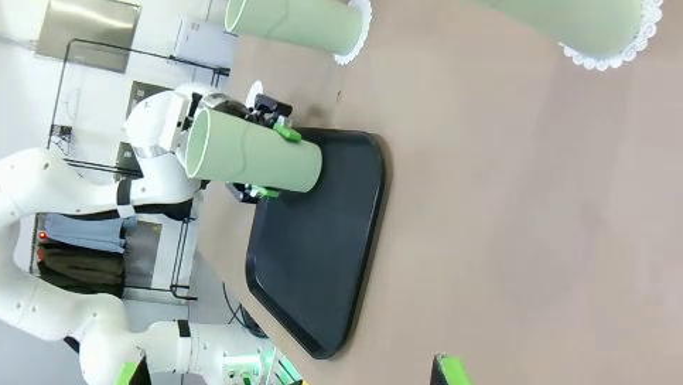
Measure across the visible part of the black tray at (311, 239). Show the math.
True size ≈ 26.3 cm
Opposite edges: (291, 333), (336, 130)
Size in pixels = √((336 − 291)² + (333 − 130)²) = 208 px
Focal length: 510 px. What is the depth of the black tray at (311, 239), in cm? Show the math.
Distance from the camera = focal length × true size ÷ size in pixels = 510 × 26.3 ÷ 208 = 64.5 cm
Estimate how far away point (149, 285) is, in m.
4.477
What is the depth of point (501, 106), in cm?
37.8
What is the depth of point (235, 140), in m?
0.580
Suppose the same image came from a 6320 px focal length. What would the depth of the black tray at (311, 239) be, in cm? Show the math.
Distance from the camera = focal length × true size ÷ size in pixels = 6320 × 26.3 ÷ 208 = 799.1 cm
